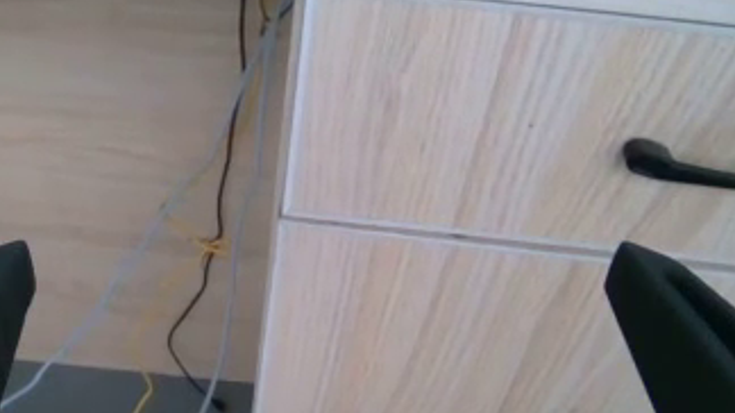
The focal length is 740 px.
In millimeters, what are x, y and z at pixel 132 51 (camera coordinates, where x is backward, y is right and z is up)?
(-906, -284, 185)

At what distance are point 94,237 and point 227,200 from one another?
0.745ft

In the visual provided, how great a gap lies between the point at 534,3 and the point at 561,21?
14 mm

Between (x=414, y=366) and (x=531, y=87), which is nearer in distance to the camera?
(x=531, y=87)

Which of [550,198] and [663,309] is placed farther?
[550,198]

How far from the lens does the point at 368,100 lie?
33.0cm

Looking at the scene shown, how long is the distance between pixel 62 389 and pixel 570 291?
3.520 feet

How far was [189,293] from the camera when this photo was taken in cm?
116.5

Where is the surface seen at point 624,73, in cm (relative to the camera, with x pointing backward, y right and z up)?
(-32.4, 10.0, 5.1)

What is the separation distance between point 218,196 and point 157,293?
0.234 metres

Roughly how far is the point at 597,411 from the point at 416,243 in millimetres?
187

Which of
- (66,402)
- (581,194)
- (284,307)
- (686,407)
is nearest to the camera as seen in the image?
(686,407)

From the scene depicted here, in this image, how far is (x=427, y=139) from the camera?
1.125ft

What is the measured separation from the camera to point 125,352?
1263 millimetres

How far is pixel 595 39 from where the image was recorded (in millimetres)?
314

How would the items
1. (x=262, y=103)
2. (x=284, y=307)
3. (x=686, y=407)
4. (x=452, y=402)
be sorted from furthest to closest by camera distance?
(x=262, y=103) > (x=452, y=402) > (x=284, y=307) > (x=686, y=407)

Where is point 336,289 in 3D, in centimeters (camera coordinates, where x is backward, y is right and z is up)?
(-40.6, -1.8, -4.6)

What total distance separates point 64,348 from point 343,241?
41.08 inches

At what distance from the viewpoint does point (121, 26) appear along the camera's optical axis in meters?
0.885

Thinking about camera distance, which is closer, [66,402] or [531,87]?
[531,87]

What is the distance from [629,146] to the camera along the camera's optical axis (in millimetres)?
341

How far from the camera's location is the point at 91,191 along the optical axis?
1040 millimetres

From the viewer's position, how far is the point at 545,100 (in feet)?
1.086
